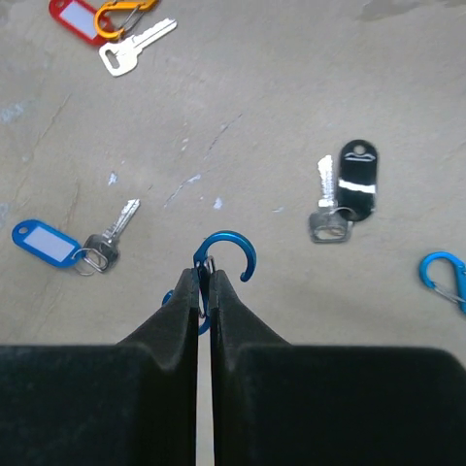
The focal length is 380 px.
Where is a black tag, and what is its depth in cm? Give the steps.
Location: (355, 191)
Edge pixels: (353, 220), (361, 140)
Size in the image = √((361 - 353)² + (220 - 140)²) = 80 px
Real size ≈ 4.8 cm
Distance from the camera = focal length · real size / size in the image = 380 · 4.8 / 80 = 22.8 cm
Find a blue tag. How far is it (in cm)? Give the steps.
Location: (39, 238)
Edge pixels: (39, 257), (54, 229)
Size in the image = √((54 - 39)² + (257 - 229)²) = 32 px
Real size ≈ 2.1 cm
Distance from the camera = focal length · real size / size in the image = 380 · 2.1 / 32 = 24.9 cm
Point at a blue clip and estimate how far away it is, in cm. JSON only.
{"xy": [464, 301], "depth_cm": 21.4}
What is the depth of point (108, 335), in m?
0.249
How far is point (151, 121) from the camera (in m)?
0.245
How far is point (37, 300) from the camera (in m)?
0.256
